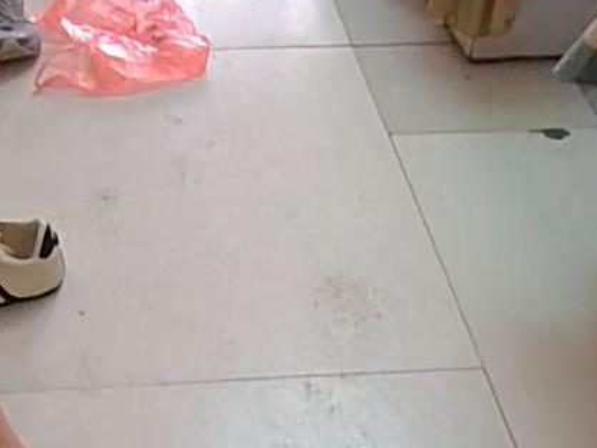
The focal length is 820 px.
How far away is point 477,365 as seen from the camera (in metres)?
1.06

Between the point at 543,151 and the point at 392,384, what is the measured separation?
20.87 inches

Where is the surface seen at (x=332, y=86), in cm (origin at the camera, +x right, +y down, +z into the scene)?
(5.9, -24.7, 149.4)

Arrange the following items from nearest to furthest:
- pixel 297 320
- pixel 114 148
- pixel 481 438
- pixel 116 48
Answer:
1. pixel 481 438
2. pixel 297 320
3. pixel 114 148
4. pixel 116 48

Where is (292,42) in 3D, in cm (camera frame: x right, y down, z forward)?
(-1.3, -34.4, 155.7)

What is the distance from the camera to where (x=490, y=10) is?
1.41 m

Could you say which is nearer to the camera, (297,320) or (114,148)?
(297,320)

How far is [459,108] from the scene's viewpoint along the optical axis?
145.3 centimetres

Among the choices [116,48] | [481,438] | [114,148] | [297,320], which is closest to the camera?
[481,438]

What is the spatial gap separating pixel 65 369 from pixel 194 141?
519mm

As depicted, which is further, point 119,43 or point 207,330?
point 119,43

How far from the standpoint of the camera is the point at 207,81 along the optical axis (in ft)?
4.80

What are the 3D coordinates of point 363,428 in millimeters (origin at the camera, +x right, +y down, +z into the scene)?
(75, 242, 1005)

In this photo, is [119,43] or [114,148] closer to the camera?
[114,148]

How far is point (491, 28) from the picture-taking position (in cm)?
146.2

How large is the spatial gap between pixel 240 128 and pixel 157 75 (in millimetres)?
188

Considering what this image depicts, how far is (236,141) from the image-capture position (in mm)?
1395

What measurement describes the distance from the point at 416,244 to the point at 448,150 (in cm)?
27.4

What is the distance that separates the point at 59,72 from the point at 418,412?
2.851 feet

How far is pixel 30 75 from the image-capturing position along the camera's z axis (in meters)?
1.45

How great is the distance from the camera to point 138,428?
0.95 metres

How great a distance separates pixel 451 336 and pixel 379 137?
0.44 m

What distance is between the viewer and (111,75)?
1.45 m
